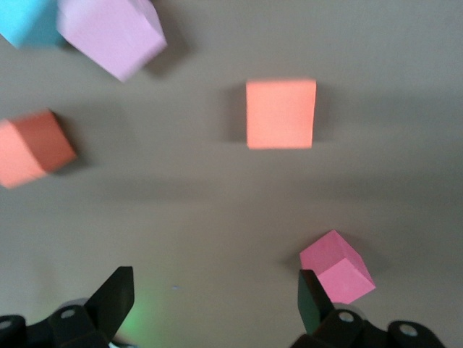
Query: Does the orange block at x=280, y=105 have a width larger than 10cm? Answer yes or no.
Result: No.
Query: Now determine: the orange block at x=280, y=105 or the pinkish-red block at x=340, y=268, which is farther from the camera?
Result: pinkish-red block
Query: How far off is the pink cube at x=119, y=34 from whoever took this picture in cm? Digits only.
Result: 23.9
